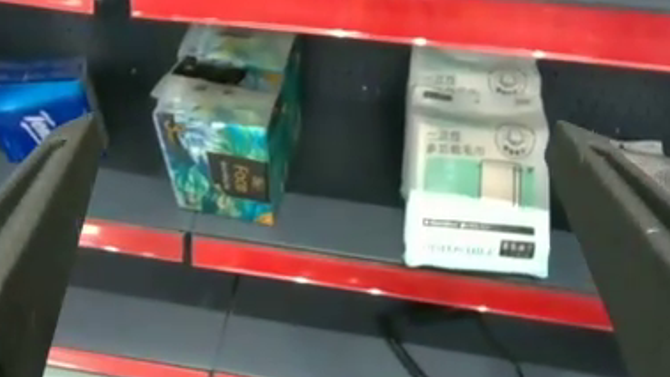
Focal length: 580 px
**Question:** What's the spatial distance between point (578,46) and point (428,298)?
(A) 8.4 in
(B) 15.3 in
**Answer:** (B) 15.3 in

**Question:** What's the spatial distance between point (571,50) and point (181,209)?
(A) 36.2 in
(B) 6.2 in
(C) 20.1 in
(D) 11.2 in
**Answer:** (C) 20.1 in

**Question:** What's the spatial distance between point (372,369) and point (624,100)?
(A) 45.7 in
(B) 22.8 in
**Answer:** (B) 22.8 in

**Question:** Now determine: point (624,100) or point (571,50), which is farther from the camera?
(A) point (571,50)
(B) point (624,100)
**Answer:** (B) point (624,100)

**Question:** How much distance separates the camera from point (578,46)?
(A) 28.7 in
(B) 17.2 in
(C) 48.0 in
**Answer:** (B) 17.2 in

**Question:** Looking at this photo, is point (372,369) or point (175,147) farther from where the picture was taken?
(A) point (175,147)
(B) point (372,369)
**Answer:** (B) point (372,369)

